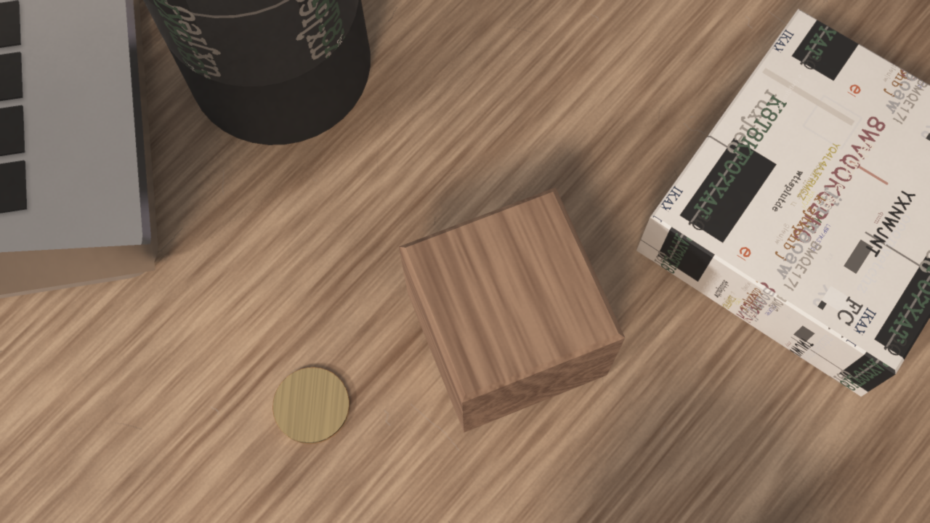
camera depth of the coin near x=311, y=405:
0.328 m.
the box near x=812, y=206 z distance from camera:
0.317 m.
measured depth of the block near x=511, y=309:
0.292 m.
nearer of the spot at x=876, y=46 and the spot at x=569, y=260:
The spot at x=569, y=260.
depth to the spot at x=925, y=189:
0.319 m.
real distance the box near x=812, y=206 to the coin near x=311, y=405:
0.155 m.
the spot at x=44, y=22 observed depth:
0.359 m.
